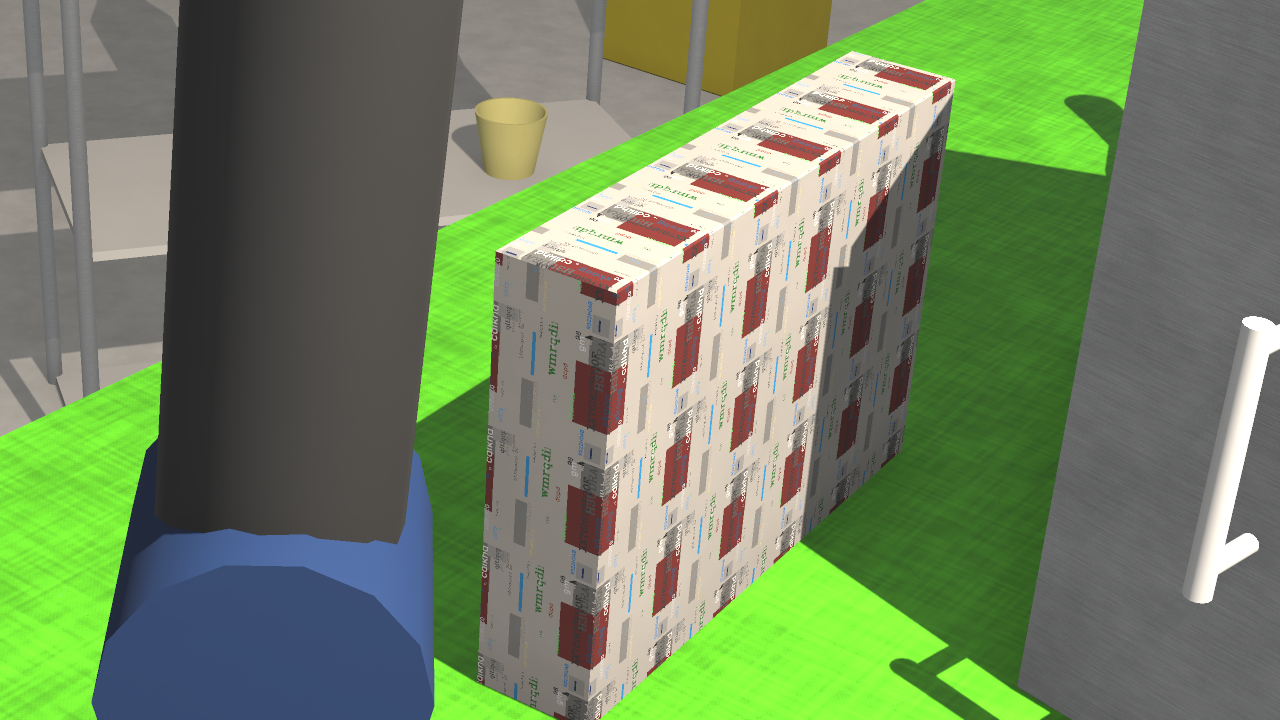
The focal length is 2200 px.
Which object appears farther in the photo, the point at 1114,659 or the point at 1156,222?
the point at 1114,659

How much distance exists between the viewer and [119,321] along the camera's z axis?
2926mm

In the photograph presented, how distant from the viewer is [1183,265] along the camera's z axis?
0.785 metres

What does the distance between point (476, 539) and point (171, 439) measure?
0.389 meters

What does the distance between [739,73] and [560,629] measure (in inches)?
117.87

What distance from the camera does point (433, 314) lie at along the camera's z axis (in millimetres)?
1169

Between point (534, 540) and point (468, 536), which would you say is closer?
point (534, 540)

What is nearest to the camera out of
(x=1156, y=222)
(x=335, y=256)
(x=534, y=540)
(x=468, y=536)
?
(x=335, y=256)

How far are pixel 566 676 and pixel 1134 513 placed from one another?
22.7 centimetres

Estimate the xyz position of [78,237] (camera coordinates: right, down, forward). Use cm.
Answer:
(-60.2, -13.1, 235.7)

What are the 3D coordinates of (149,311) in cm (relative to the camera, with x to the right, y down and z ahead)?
(-66.0, -6.5, 295.7)

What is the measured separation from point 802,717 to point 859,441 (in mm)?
179

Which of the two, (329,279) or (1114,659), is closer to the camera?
(329,279)

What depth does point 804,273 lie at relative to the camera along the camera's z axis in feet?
2.975

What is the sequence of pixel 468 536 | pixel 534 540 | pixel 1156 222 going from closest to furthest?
pixel 1156 222 → pixel 534 540 → pixel 468 536

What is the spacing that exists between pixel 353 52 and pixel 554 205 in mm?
769

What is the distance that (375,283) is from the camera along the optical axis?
570mm

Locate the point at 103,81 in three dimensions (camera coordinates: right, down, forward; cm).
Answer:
(-89.4, -46.4, 366.7)

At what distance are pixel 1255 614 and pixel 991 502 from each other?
242 millimetres

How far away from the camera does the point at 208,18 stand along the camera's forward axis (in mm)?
539

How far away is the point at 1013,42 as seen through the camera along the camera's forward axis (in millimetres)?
1614

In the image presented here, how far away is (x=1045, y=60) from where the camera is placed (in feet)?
5.198

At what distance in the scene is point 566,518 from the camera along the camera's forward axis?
32.52 inches
